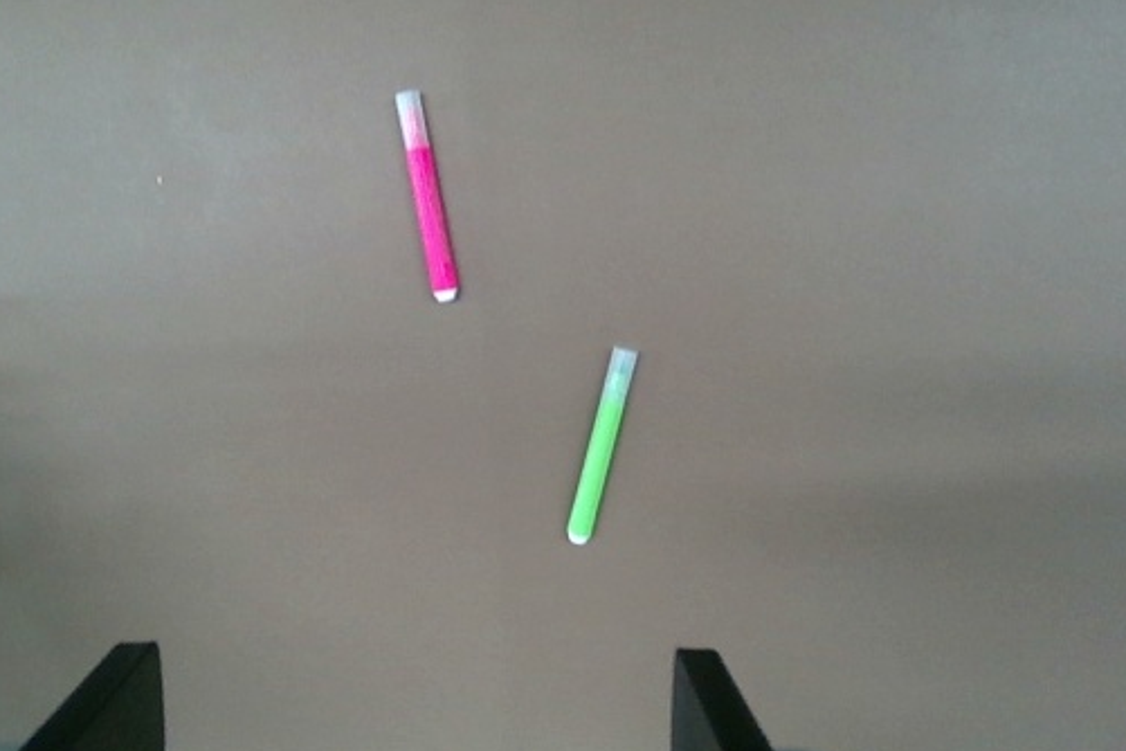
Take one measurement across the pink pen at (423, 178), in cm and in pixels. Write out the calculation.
True size ~ 13.3 cm
Endpoints: (406, 93), (448, 300)
Size in the image = sqrt((448 - 406)**2 + (300 - 93)**2) = 211 px
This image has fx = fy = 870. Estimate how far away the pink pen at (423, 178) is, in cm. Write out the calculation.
Distance from the camera = focal length * true size / size in the image = 870 * 13.3 / 211 = 54.8 cm
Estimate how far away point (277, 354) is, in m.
0.59
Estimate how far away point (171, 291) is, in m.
0.59
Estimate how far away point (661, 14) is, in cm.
52.4
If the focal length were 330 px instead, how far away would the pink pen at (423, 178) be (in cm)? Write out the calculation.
Distance from the camera = focal length * true size / size in the image = 330 * 13.3 / 211 = 20.8 cm
